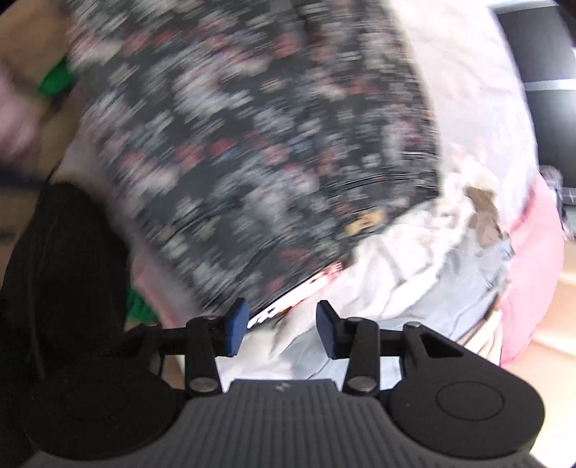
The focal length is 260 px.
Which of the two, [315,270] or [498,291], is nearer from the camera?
[315,270]

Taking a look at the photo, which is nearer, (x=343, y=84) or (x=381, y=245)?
(x=343, y=84)

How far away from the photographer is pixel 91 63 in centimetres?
15.6

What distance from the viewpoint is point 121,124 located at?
0.187m

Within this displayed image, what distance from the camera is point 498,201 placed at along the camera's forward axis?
57.8 cm

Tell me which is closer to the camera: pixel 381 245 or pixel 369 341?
pixel 369 341

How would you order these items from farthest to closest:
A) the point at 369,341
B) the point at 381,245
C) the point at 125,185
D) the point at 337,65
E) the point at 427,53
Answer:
the point at 427,53, the point at 381,245, the point at 337,65, the point at 125,185, the point at 369,341

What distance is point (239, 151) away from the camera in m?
0.235

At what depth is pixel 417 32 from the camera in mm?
350

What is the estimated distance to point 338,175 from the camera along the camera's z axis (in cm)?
27.8

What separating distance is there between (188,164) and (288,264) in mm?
136

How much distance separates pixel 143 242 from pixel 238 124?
5.53 inches

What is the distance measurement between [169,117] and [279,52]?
12.9cm

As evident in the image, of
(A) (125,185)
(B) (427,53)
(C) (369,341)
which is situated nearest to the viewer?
(C) (369,341)

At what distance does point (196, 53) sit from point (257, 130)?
0.100 meters

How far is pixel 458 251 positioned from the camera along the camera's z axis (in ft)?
1.049

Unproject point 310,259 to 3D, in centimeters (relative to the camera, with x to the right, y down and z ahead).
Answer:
(2.9, 1.9, 27.8)

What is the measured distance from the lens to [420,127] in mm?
323

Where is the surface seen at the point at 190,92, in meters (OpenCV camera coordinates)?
(-0.083, -0.134, 0.205)

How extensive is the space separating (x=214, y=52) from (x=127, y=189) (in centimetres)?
15.3

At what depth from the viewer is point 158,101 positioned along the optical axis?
0.643 ft

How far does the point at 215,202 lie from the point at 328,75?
0.183 m

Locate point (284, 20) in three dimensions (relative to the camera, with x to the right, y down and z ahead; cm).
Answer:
(0.2, -23.5, 21.3)
